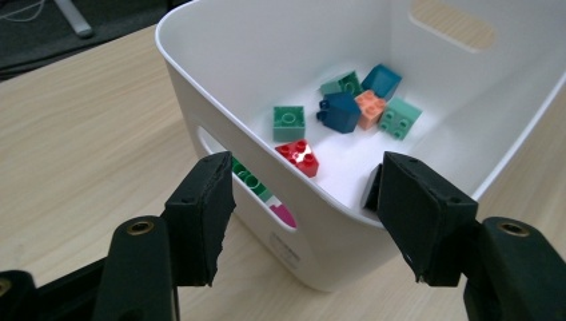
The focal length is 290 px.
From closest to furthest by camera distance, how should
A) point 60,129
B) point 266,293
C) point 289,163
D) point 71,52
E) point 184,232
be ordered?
point 184,232 < point 289,163 < point 266,293 < point 60,129 < point 71,52

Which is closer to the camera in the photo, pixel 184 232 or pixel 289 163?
pixel 184 232

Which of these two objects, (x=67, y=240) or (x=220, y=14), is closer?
(x=220, y=14)

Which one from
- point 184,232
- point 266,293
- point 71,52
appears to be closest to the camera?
point 184,232

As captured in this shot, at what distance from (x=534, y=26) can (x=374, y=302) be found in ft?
0.82

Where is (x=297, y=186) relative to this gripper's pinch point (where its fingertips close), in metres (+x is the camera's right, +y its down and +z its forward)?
(-0.004, 0.003, 0.002)

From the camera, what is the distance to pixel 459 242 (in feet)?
0.23

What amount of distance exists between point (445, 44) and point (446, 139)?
96 mm

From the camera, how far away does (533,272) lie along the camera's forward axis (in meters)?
0.05

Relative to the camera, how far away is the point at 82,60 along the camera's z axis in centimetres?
36.1

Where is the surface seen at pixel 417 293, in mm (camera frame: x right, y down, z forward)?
(106, 105, 228)

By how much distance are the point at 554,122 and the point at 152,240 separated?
464 mm

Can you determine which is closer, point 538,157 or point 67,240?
point 67,240

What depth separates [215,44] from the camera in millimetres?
202

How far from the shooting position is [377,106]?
1.009ft

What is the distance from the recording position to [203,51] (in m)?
0.20

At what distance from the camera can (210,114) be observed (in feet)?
0.46

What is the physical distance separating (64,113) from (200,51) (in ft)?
0.71

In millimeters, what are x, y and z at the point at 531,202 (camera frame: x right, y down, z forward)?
(245, 41, 283)

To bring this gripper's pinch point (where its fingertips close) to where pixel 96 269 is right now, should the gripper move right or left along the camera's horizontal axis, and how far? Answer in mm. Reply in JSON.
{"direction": "left", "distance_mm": 49}

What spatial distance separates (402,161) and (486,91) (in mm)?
256

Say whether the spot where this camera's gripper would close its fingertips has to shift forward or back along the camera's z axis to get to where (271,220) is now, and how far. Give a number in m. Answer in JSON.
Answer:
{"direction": "forward", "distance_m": 0.057}

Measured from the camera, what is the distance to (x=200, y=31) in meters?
0.19

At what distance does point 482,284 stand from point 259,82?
235mm

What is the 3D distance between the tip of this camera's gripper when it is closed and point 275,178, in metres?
0.02

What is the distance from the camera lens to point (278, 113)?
0.29m

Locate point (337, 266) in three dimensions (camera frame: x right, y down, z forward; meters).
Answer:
(0.029, 0.056, 0.154)
